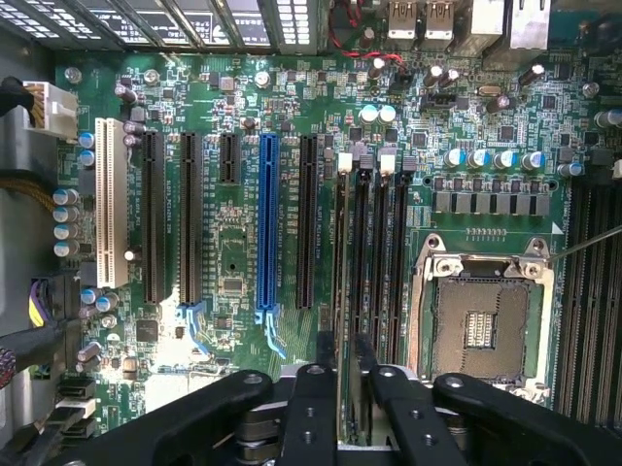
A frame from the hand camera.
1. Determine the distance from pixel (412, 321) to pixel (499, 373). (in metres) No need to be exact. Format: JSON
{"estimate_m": 0.06}
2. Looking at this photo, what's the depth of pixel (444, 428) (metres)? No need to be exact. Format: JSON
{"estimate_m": 0.08}
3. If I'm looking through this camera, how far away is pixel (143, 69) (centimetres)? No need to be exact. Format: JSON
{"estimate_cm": 20}
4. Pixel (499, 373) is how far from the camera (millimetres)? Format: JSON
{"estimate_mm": 207}
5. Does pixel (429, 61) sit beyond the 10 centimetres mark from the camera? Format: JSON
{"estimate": true}
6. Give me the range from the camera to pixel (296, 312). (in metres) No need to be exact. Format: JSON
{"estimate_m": 0.21}
